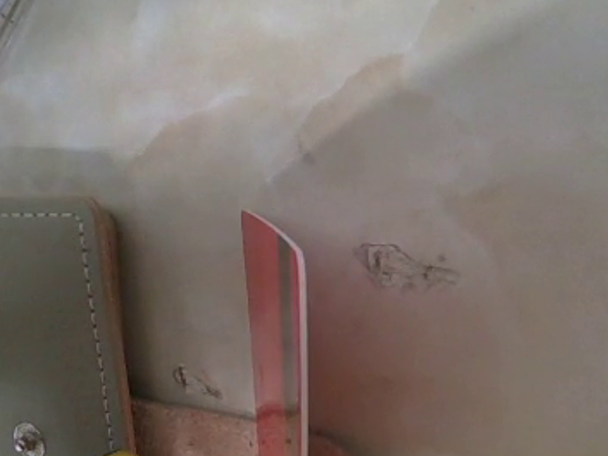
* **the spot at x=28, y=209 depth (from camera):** 13.0 cm
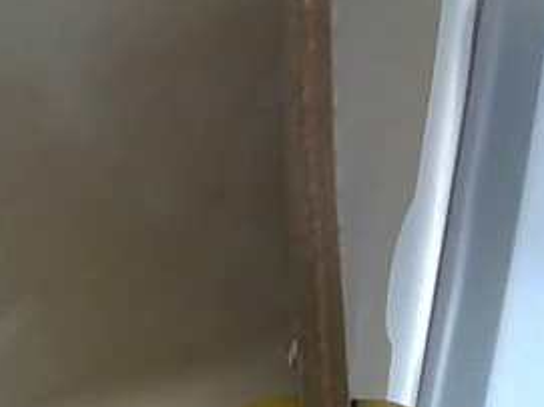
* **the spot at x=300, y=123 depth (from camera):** 6.7 cm
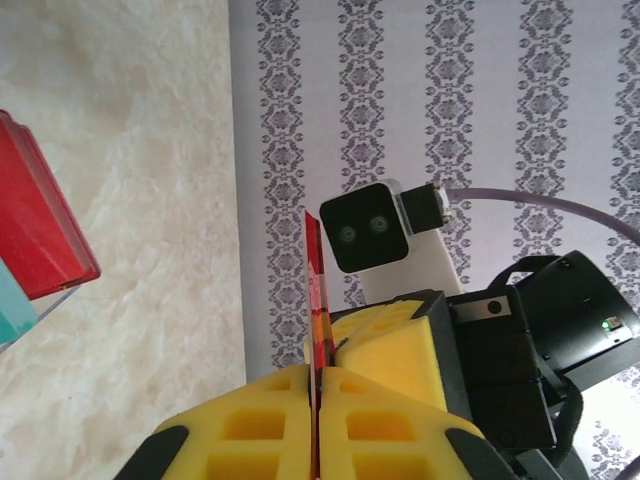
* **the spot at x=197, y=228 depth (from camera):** 50.2 cm
